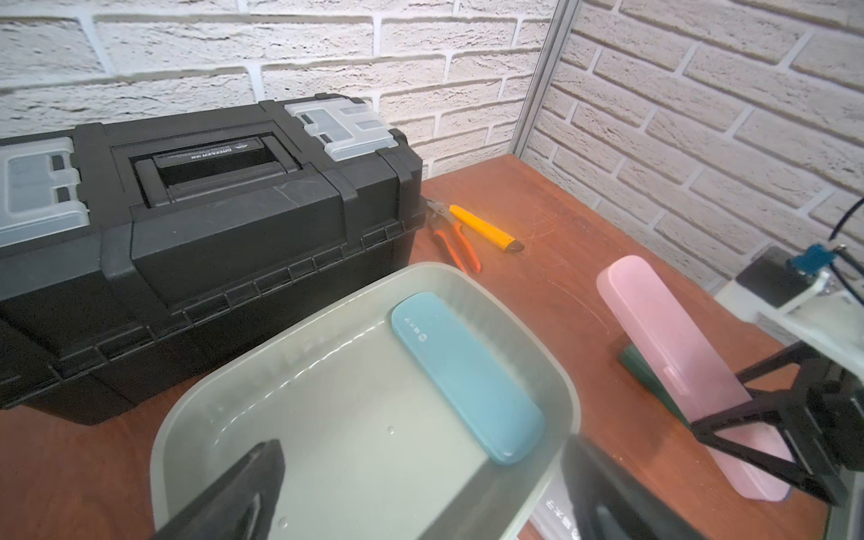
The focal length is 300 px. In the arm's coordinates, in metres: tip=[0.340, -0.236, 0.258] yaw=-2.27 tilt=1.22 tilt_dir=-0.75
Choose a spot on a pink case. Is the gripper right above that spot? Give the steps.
Pink case: at (703, 387)
Going straight down, the gripper lands at: (391, 531)
Gap right in the picture ≈ 0.261 m
Gap up in the picture ≈ 0.084 m
Picture right, in the arm's axes = (cos(yaw), sin(yaw)) = (cos(-2.27), sin(-2.27)) = (-0.644, -0.765)
Picture up, in the arm's axes = (-sin(yaw), cos(yaw)) = (0.765, -0.644)
Move = gap right × picture right + gap up × picture up = 0.261 × (-0.644, -0.765) + 0.084 × (0.765, -0.644) = (-0.104, -0.254) m
New position = tip + move = (0.340, -0.236) + (-0.104, -0.254) = (0.236, -0.490) m
Distance to move = √((-0.104)² + (-0.254)²) = 0.274 m
Lined up (within 0.02 m)? 0.274 ≥ 0.02, so no
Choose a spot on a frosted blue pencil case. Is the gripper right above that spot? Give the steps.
Frosted blue pencil case: at (502, 417)
Going straight down, the gripper lands at: (391, 531)
Gap right in the picture ≈ 0.114 m
Gap up in the picture ≈ 0.092 m
Picture right, in the arm's axes = (cos(yaw), sin(yaw)) = (cos(-2.27), sin(-2.27)) = (-0.644, -0.765)
Picture up, in the arm's axes = (-sin(yaw), cos(yaw)) = (0.765, -0.644)
Move = gap right × picture right + gap up × picture up = 0.114 × (-0.644, -0.765) + 0.092 × (0.765, -0.644) = (-0.003, -0.146) m
New position = tip + move = (0.340, -0.236) + (-0.003, -0.146) = (0.337, -0.382) m
Distance to move = √((-0.003)² + (-0.146)²) = 0.146 m
Lined up (within 0.02 m)? 0.146 ≥ 0.02, so no
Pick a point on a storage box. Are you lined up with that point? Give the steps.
Storage box: at (196, 227)
Going straight down, the gripper lands at: (391, 531)
Gap right in the picture ≈ -0.173 m
Gap up in the picture ≈ 0.164 m
Picture right, in the arm's axes = (cos(yaw), sin(yaw)) = (cos(-2.27), sin(-2.27)) = (-0.644, -0.765)
Picture up, in the arm's axes = (-sin(yaw), cos(yaw)) = (0.765, -0.644)
Move = gap right × picture right + gap up × picture up = -0.173 × (-0.644, -0.765) + 0.164 × (0.765, -0.644) = (0.237, 0.027) m
New position = tip + move = (0.340, -0.236) + (0.237, 0.027) = (0.577, -0.209) m
Distance to move = √(0.237² + 0.027²) = 0.239 m
Lined up (within 0.02 m)? 0.239 ≥ 0.02, so no
